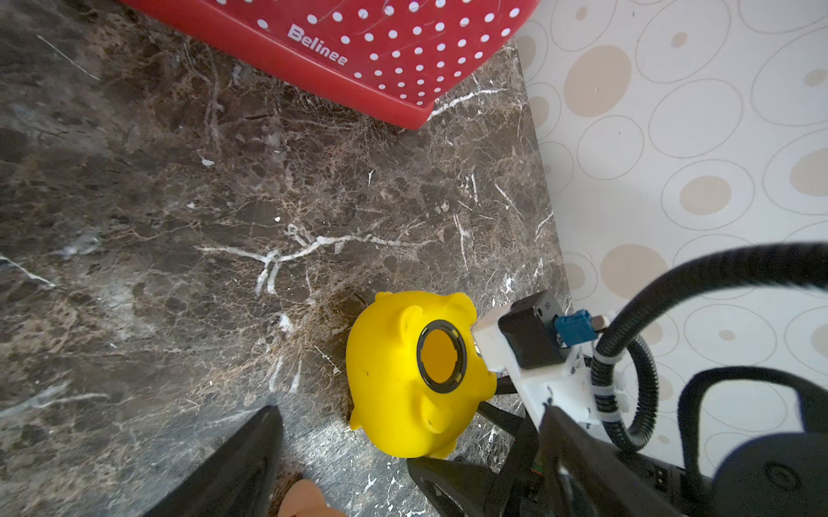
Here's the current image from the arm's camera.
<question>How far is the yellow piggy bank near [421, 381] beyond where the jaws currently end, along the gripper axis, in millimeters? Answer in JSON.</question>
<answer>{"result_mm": 71}</answer>
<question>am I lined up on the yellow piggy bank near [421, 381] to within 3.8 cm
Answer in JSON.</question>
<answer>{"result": false}</answer>
